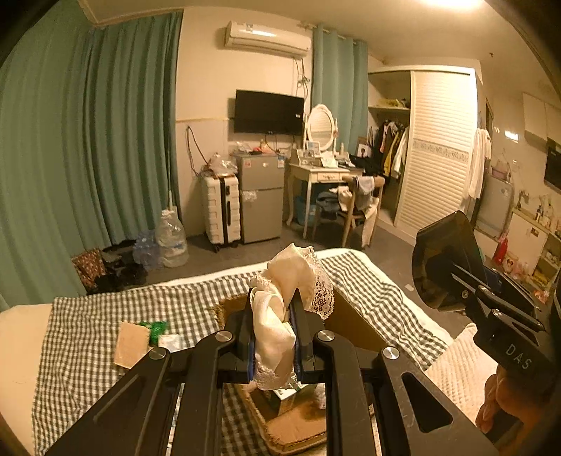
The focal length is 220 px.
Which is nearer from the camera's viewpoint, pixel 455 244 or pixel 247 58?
pixel 455 244

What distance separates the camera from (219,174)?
1613 millimetres

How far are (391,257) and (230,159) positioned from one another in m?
1.701

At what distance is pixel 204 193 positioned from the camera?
1681 mm

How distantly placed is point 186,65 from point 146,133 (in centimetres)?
72.2

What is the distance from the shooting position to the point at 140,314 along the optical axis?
0.450 m

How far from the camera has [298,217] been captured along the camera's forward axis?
2279 mm

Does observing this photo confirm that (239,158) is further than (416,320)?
Yes

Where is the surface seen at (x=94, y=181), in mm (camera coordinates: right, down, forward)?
(-1619, -536, 1422)

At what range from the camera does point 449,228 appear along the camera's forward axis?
103 millimetres

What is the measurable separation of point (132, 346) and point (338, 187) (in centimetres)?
190.0

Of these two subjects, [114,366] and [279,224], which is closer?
[114,366]

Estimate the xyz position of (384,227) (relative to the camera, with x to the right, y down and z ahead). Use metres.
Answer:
(1.368, -0.150, 2.370)

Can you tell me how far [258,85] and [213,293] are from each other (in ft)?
6.468

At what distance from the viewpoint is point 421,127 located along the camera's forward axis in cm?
158.5

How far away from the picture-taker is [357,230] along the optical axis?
90.58 inches

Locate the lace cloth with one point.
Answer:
(287, 280)

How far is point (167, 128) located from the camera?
157.0 cm
